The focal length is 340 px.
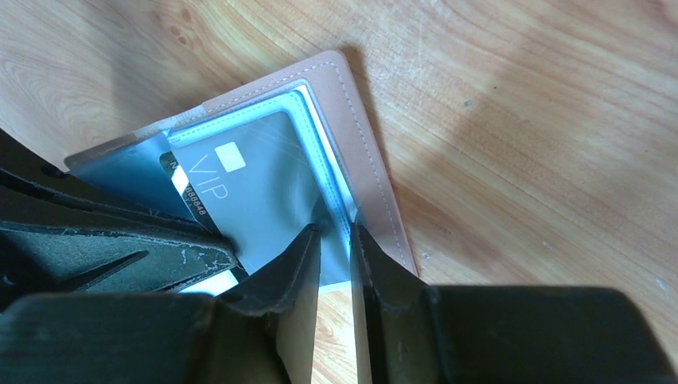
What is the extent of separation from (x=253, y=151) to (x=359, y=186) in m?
0.045

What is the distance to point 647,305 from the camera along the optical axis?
0.367 ft

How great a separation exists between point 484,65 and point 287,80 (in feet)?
0.222

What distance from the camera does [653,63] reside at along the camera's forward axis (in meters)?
0.086

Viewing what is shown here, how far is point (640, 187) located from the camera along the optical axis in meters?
0.099

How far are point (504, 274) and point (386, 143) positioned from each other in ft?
0.222

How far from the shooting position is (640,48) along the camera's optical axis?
0.284 feet

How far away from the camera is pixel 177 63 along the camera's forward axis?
0.161 metres

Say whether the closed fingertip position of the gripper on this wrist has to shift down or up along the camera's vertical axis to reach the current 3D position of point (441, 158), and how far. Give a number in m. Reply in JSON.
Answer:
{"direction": "up", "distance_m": 0.029}

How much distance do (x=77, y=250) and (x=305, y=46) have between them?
11.8 cm

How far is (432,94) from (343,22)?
0.130ft

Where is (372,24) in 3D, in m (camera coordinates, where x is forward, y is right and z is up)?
(0.114, 0.012, 0.055)

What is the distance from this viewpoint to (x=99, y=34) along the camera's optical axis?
0.582 ft

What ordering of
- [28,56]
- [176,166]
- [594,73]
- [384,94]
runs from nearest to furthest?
[594,73], [384,94], [176,166], [28,56]

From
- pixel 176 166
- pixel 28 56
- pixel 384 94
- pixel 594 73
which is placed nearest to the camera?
pixel 594 73

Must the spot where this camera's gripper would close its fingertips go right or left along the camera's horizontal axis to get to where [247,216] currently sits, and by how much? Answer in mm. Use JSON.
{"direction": "left", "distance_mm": 33}

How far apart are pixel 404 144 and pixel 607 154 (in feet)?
0.199

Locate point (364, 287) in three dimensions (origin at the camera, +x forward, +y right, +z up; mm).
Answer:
(81, 7, -23)

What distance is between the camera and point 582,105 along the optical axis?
3.81 inches

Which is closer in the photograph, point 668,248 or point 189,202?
point 668,248

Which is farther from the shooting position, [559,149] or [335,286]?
[335,286]

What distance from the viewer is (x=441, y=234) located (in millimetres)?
136

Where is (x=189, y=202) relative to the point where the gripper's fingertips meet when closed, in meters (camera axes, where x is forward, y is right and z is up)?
(0.002, -0.059, 0.013)

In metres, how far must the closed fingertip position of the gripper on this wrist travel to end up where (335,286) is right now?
0.032

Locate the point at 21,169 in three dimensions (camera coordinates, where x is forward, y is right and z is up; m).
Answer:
(0.131, -0.121, 0.008)

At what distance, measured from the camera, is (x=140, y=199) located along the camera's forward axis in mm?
153

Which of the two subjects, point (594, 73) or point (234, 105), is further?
point (234, 105)
